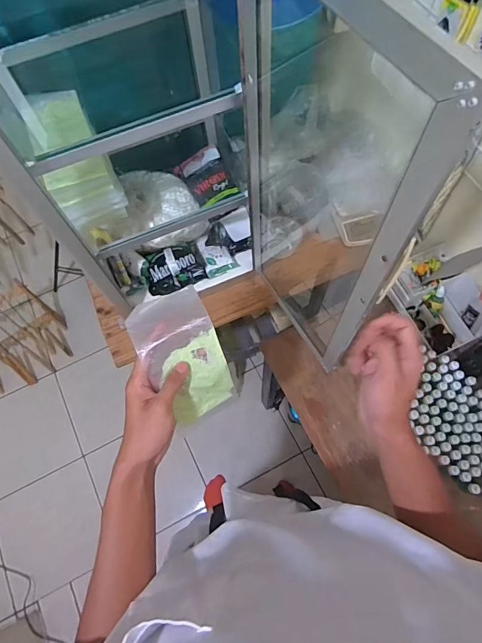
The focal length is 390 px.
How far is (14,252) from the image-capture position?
5.693 feet

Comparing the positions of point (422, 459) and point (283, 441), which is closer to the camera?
point (422, 459)

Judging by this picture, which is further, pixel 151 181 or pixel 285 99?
pixel 285 99

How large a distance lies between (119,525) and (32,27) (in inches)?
29.41

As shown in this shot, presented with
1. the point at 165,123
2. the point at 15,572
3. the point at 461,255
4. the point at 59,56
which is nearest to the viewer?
the point at 165,123

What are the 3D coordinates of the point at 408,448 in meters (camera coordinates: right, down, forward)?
(0.186, 0.141, 0.434)

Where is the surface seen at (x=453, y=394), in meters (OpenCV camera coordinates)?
(0.459, 0.158, 0.842)

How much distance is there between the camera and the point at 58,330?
66.33 inches

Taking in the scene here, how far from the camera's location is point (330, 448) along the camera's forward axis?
857 millimetres

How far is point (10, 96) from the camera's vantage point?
619 millimetres

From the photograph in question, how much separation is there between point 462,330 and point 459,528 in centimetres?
42.3

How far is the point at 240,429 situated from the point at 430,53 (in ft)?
4.721

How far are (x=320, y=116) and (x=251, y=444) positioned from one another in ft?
3.818

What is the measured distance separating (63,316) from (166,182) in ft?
3.700

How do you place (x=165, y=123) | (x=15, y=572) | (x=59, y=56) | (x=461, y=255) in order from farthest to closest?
(x=15, y=572) → (x=461, y=255) → (x=59, y=56) → (x=165, y=123)

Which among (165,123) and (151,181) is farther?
(151,181)

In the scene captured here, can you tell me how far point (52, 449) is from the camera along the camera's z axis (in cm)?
156.5

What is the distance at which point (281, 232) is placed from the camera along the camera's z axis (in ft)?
2.947

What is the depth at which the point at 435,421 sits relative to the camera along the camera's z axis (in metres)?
0.827

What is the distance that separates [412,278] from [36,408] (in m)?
1.501

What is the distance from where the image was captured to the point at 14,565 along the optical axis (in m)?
1.402

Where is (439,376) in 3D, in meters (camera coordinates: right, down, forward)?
(0.437, 0.120, 0.858)

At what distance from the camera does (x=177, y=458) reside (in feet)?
4.868
